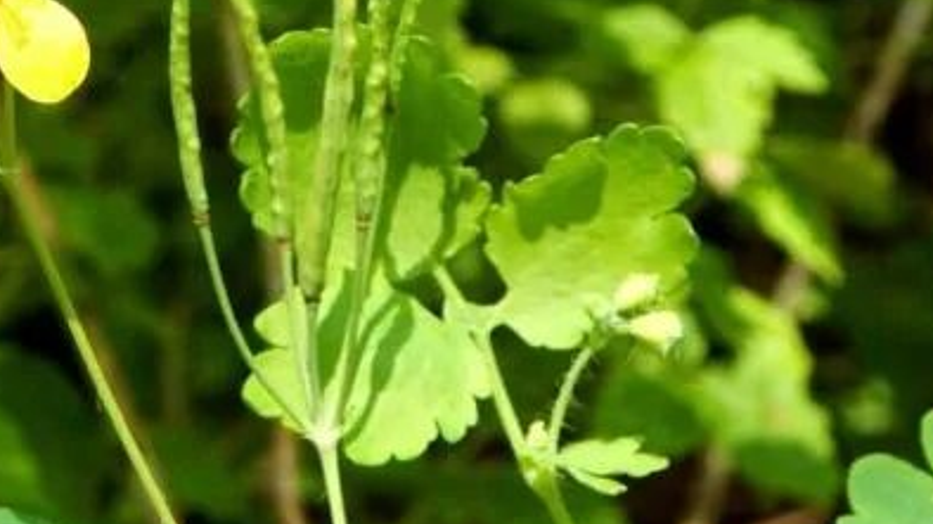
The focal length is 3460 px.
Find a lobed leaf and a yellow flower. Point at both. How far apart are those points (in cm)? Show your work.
Lobed leaf: at (590, 233), depth: about 36.8 cm
Yellow flower: at (1, 1), depth: about 33.0 cm
Difference in the image plane: about 6.4 cm
Depth difference = 36.8 - 33.0 = 3.8 cm
Distance = sqrt(difference in the image plane^2 + depth difference^2) = sqrt(6.4^2 + 3.8^2) = 7.4 cm
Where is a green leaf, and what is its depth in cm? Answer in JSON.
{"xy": [410, 157], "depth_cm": 36.3}
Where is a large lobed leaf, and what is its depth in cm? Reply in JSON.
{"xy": [387, 375], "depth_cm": 35.8}
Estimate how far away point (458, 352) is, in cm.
36.1
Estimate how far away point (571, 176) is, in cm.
36.6
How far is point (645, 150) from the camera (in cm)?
36.6
